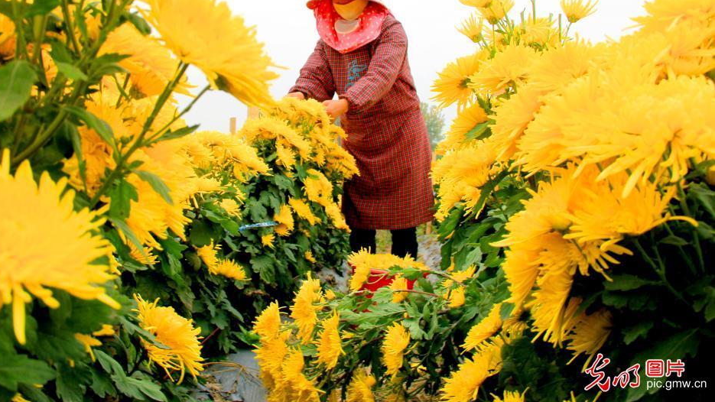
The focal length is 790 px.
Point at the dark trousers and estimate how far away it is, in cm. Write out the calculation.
Pixel: (398, 241)
Opposite edges: (350, 239), (416, 242)
Apparent size = √((416 - 350)² + (242 - 239)²) = 66 px
Real size ≈ 32.8 cm
Distance from the camera = focal length · real size / apparent size = 790 · 32.8 / 66 = 392.6 cm
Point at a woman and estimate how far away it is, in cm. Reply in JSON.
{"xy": [372, 108], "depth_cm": 385.7}
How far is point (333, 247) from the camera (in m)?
4.806
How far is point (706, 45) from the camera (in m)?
1.587
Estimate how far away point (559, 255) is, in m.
1.497
